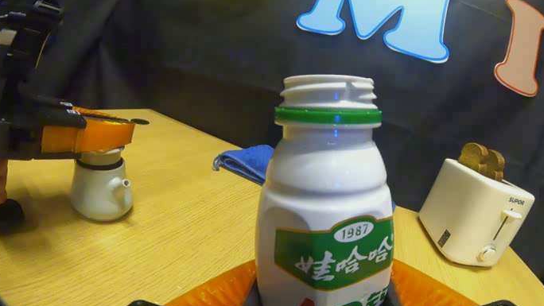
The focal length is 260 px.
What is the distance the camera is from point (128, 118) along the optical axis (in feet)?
2.235

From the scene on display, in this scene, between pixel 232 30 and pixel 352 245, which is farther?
pixel 232 30

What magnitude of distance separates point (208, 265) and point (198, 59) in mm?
610

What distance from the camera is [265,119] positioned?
1.984ft

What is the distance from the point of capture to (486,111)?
0.403 m

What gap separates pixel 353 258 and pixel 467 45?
591 millimetres

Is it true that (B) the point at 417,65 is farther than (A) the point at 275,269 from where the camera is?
Yes

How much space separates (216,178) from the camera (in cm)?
45.1

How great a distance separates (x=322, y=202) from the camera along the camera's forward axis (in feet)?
0.244

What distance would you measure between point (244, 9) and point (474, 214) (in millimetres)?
709

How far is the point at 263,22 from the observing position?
0.551 meters

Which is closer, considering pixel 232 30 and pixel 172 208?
pixel 172 208

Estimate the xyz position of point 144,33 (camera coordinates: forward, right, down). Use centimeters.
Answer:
(65.6, -43.3, -42.1)

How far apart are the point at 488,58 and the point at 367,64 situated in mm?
296

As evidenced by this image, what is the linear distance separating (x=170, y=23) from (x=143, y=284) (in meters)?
0.787

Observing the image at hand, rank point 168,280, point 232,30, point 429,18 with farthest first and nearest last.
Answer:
point 232,30 > point 429,18 > point 168,280

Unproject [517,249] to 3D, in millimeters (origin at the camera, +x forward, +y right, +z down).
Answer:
(375, 619, 303)

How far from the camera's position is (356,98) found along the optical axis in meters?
0.077

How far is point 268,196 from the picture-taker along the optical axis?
0.086 m

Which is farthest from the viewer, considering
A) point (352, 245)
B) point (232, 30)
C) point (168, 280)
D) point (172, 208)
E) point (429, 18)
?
point (232, 30)

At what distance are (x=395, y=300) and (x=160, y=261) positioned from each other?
0.219 metres

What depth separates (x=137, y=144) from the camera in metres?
0.506

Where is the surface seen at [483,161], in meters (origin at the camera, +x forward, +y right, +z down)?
(0.320, 0.358, 0.019)
